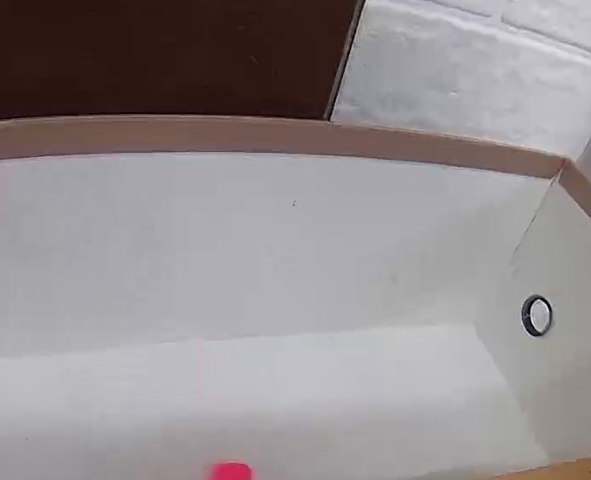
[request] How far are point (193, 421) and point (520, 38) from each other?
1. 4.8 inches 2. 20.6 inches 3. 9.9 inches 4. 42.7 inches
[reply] 3
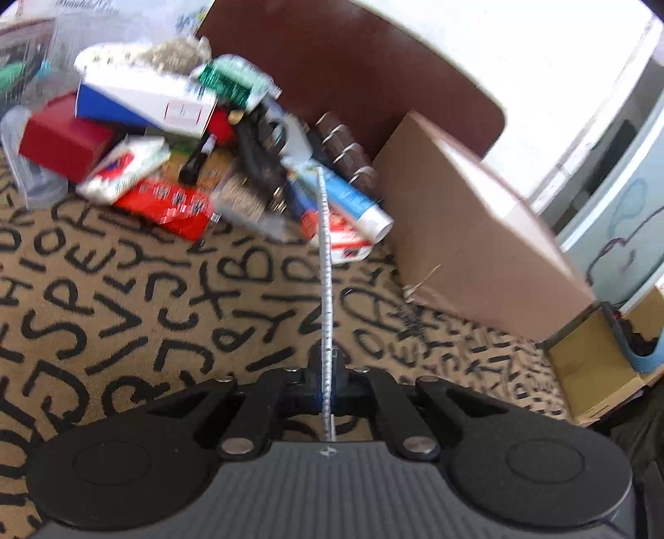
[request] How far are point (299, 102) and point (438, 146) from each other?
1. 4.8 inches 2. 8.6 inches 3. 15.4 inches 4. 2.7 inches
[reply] 2
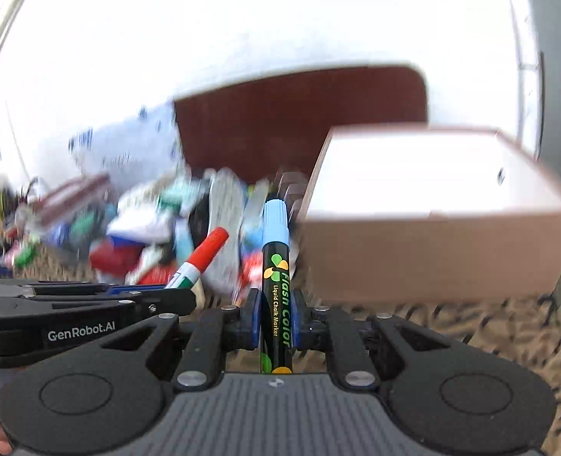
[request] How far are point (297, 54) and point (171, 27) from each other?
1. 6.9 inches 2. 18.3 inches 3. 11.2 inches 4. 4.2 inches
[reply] 3
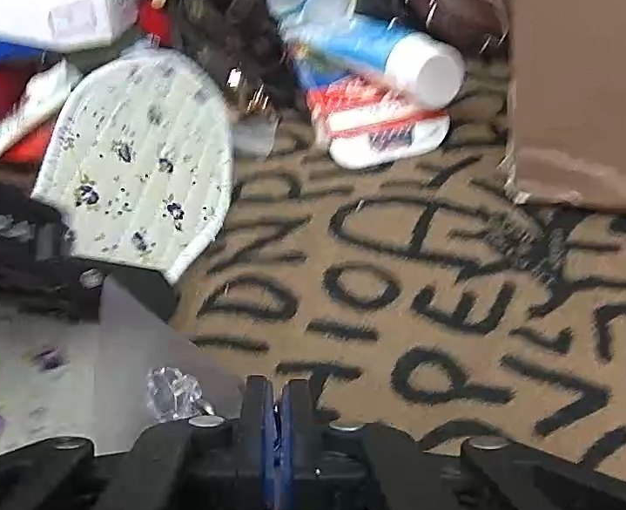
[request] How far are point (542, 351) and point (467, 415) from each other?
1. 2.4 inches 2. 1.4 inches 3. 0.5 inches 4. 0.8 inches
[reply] 2
